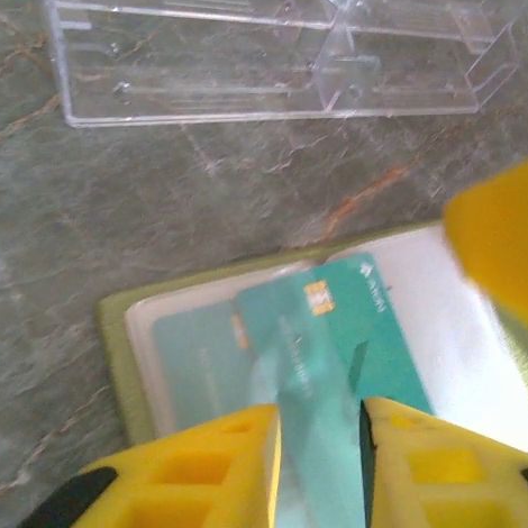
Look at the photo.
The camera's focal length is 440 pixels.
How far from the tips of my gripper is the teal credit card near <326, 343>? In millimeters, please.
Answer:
Roughly 56 millimeters
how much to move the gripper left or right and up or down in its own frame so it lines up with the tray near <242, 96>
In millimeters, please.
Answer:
Left by 32 millimeters / up by 54 millimeters
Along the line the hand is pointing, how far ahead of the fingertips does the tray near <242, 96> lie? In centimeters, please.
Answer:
Roughly 11.5 centimeters
